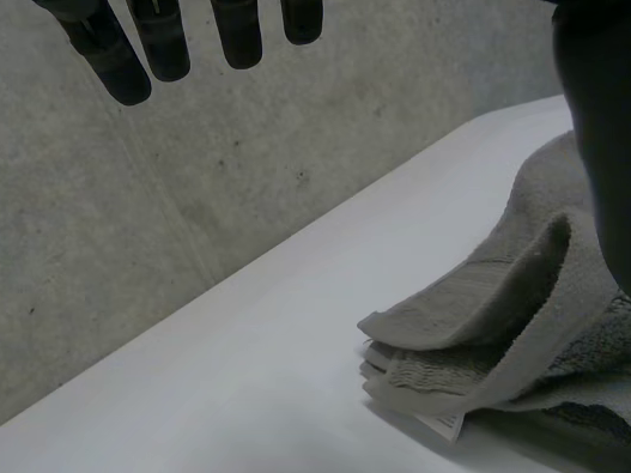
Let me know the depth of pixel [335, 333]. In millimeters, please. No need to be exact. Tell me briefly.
Measured from the camera, pixel [335, 333] is 403mm away.
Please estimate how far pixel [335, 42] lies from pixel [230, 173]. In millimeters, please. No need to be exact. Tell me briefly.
Pixel [335, 42] and pixel [230, 173] are 302mm apart.
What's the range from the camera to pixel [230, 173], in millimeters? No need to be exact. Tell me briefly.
The distance from the camera to pixel [230, 173] is 704mm.
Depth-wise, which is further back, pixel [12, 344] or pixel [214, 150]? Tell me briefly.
Of pixel [12, 344] and pixel [214, 150], the more distant from the viewpoint is pixel [214, 150].
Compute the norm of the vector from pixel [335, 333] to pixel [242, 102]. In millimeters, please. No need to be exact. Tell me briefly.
The real-world distance between pixel [335, 333] and pixel [242, 102] is approximately 440mm.
